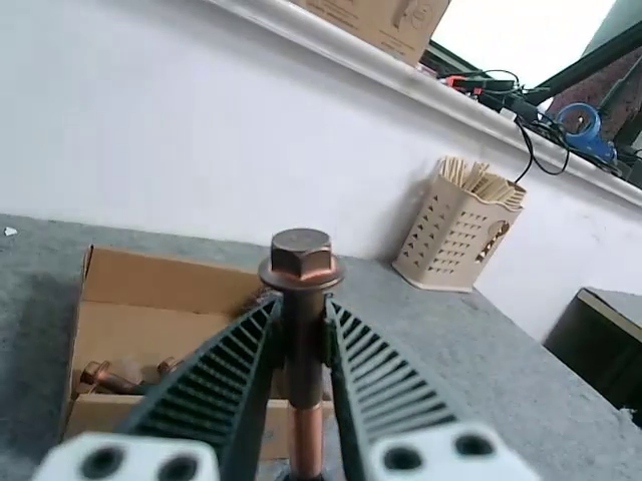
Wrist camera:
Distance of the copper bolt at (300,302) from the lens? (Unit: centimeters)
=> Roughly 11.8cm.
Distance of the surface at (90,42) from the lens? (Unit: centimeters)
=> Roughly 37.0cm.
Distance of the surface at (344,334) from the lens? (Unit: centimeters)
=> Roughly 10.4cm.
